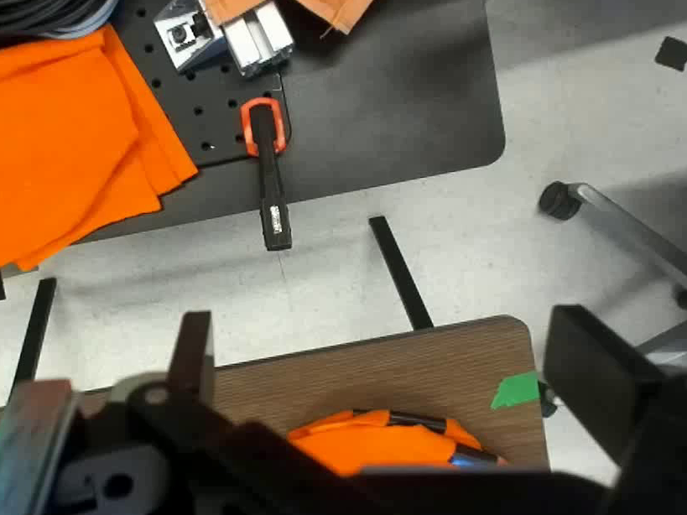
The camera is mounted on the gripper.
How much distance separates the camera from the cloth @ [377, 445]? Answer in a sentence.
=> That's 0.520 m.
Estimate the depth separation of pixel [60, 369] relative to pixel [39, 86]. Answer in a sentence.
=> I'd say 0.811 m.
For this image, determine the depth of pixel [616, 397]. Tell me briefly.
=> Maybe 0.138 m.
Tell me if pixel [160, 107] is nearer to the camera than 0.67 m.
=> Yes.
